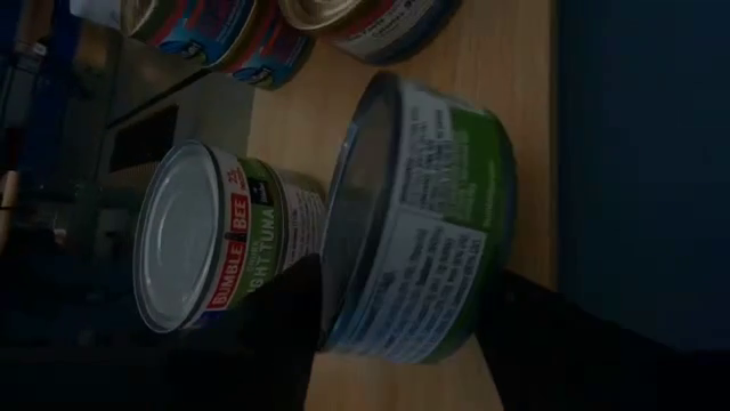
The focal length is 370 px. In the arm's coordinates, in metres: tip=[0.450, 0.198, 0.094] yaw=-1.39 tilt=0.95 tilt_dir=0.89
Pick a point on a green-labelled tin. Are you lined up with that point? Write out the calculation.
Green-labelled tin: at (434, 217)
Spot straight below the gripper: (401, 273)
Error right in the image ≈ 0.027 m
Error up in the image ≈ 0.007 m
Image right, in the arm's axes = (cos(yaw), sin(yaw)) = (cos(-1.39), sin(-1.39)) = (0.180, -0.984)
Image up, in the arm's axes = (-sin(yaw), cos(yaw)) = (0.984, 0.180)
Move = error right * image right + error up * image up = 0.027 * (0.180, -0.984) + 0.007 * (0.984, 0.180) = (0.012, -0.025) m
Target = tip + move = (0.450, 0.198) + (0.012, -0.025) = (0.462, 0.173) m
Distance to move = sqrt(0.012^2 + (-0.025)^2) = 0.028 m
Lined up (within 0.02 m)? 0.028 >= 0.02, so no
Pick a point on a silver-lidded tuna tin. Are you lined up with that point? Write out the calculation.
Silver-lidded tuna tin: at (195, 239)
Spot straight below the gripper: (401, 273)
Error right in the image ≈ -0.083 m
Error up in the image ≈ 0.019 m
Image right, in the arm's axes = (cos(yaw), sin(yaw)) = (cos(-1.39), sin(-1.39)) = (0.180, -0.984)
Image up, in the arm's axes = (-sin(yaw), cos(yaw)) = (0.984, 0.180)
Move = error right * image right + error up * image up = -0.083 * (0.180, -0.984) + 0.019 * (0.984, 0.180) = (0.004, 0.085) m
Target = tip + move = (0.450, 0.198) + (0.004, 0.085) = (0.454, 0.283) m
Distance to move = sqrt(0.004^2 + 0.085^2) = 0.085 m
Lined up (within 0.02 m)? 0.085 >= 0.02, so no
